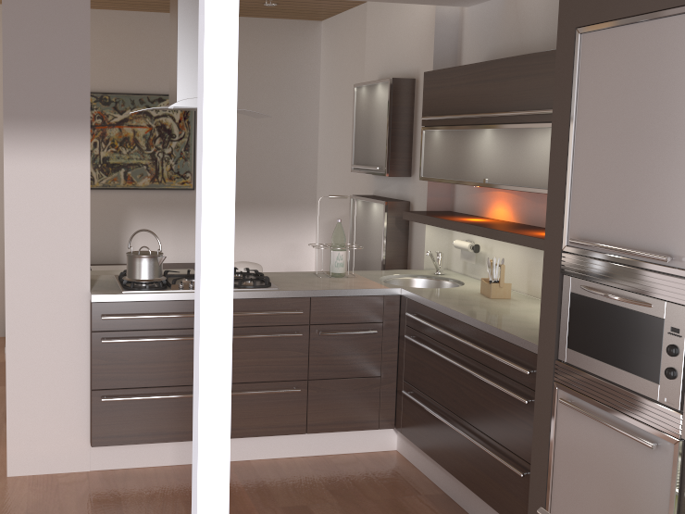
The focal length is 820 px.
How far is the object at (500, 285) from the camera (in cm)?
407.4
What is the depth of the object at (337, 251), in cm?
457.4
